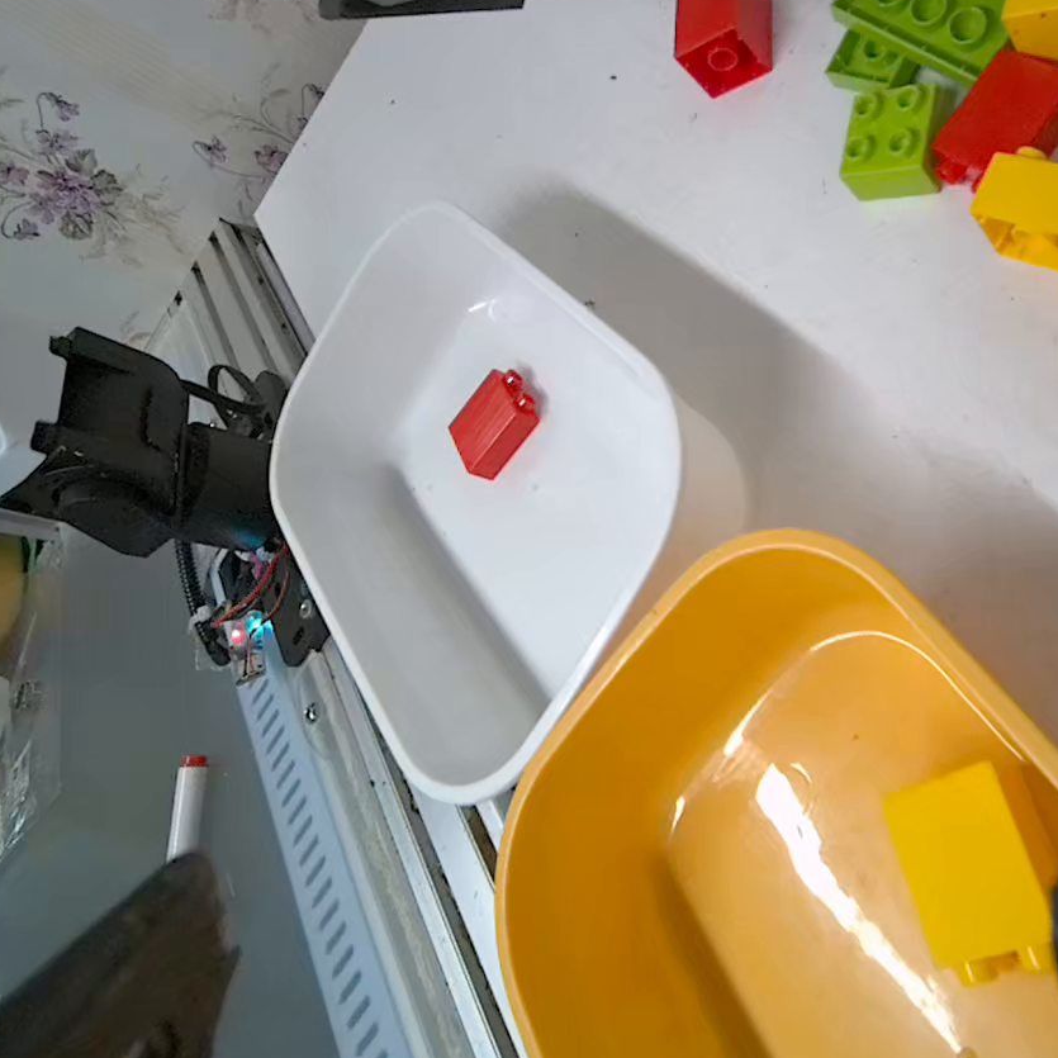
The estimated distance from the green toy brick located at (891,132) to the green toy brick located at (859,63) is 5 centimetres.
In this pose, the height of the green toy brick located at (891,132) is 2 centimetres.
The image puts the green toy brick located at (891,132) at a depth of 30 centimetres.
